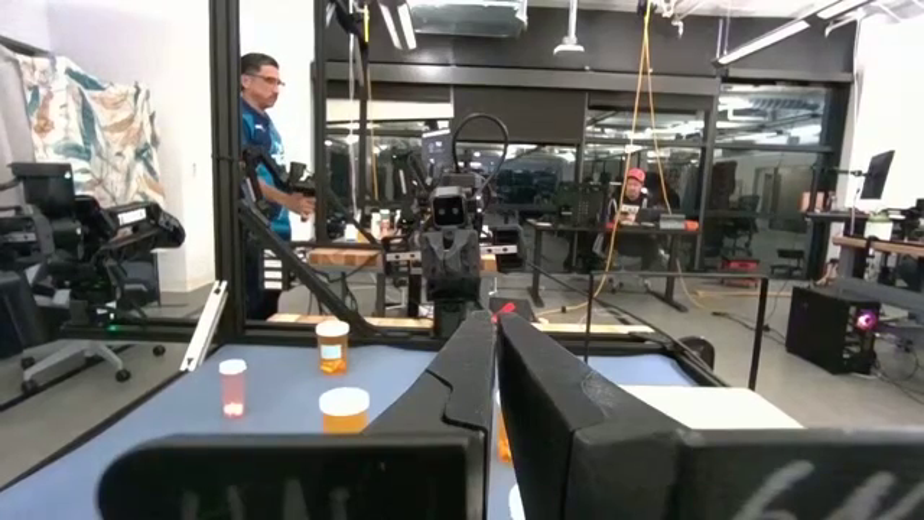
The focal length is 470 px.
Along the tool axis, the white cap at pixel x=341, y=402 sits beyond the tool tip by 11in.
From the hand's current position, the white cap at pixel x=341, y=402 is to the left.
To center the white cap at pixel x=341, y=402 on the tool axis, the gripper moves 5in left and 9in down.
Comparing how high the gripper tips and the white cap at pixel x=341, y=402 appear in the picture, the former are higher.
